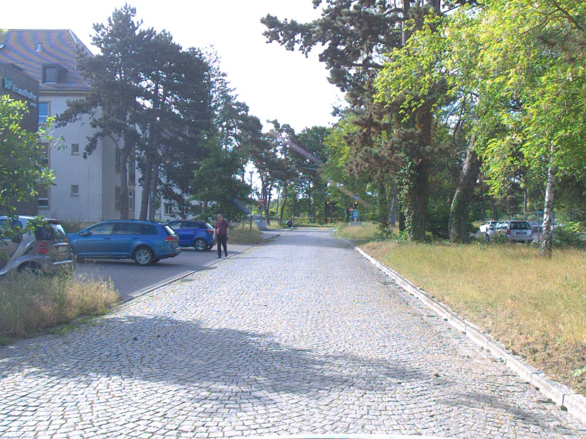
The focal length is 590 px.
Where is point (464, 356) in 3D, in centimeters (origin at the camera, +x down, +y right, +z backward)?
(159, 210, -715)

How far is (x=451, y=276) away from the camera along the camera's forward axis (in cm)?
1386

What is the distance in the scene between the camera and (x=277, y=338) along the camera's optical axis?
25.4 feet

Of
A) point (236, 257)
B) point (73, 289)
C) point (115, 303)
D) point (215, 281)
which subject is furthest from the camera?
point (236, 257)

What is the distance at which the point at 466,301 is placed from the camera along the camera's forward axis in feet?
33.6

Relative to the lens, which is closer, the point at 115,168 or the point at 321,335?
the point at 321,335

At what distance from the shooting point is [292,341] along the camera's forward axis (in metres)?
7.66

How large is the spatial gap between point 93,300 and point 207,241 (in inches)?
750

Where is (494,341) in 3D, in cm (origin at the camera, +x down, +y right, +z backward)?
(149, 258, -746)

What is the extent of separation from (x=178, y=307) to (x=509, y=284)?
250 inches

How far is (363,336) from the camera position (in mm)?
8004

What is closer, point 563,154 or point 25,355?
point 25,355

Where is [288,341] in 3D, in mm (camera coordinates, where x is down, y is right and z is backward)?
(1490, -61, -7592)

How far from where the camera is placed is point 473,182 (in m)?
27.7

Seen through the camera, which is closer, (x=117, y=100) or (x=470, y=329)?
(x=470, y=329)

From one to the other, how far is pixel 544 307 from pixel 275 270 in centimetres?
1180

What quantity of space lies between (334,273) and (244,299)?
20.1 feet

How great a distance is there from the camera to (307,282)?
1507 cm

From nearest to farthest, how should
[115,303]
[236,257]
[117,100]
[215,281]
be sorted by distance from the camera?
1. [115,303]
2. [215,281]
3. [236,257]
4. [117,100]

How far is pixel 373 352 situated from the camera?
6.99 metres

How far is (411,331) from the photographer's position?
8.57m

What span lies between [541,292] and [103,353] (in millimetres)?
6892

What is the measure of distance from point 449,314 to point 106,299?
6092mm
